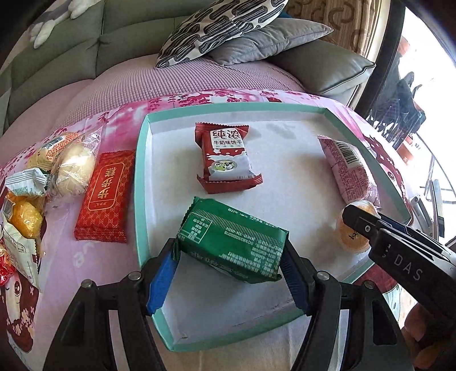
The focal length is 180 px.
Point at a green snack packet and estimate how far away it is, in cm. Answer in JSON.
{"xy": [233, 243], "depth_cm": 10.0}
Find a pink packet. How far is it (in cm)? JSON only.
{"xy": [350, 171], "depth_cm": 15.7}
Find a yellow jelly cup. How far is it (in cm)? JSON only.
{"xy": [351, 231], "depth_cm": 12.1}
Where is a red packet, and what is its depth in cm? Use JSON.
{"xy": [105, 197], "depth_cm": 13.4}
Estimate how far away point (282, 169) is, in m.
0.183
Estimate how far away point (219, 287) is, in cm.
11.4
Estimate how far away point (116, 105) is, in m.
0.263
